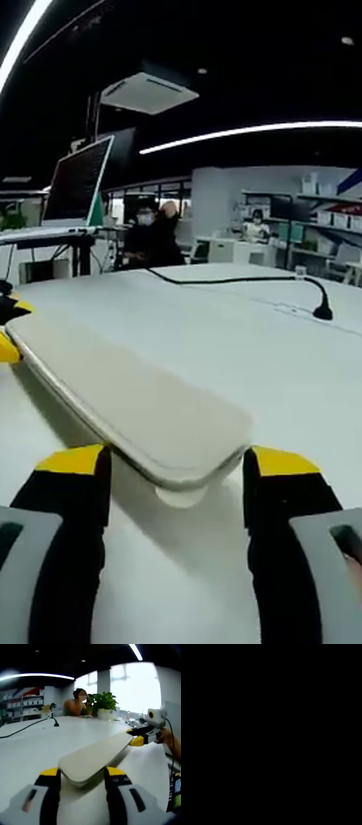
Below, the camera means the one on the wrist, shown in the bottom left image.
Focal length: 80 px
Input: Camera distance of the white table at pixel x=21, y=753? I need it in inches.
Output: 6.1 in
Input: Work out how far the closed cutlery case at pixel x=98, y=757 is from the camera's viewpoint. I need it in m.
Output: 0.119 m
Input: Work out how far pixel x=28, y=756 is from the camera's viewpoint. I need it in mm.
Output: 155 mm
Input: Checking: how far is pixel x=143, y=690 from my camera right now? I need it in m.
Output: 1.676 m
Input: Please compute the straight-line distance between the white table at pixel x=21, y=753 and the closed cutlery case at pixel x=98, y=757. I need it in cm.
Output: 21.4 cm
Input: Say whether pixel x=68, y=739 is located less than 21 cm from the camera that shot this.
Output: no
